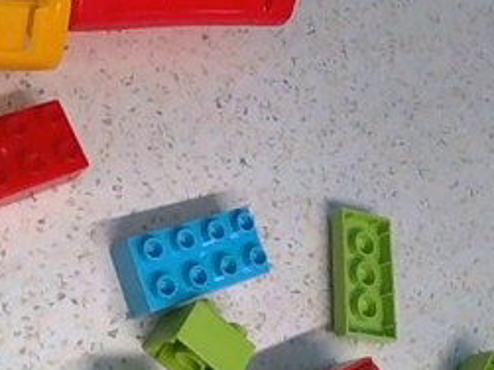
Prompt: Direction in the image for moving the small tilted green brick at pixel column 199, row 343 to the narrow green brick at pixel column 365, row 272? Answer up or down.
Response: up

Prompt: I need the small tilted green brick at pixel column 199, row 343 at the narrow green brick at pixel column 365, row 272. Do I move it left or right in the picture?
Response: right

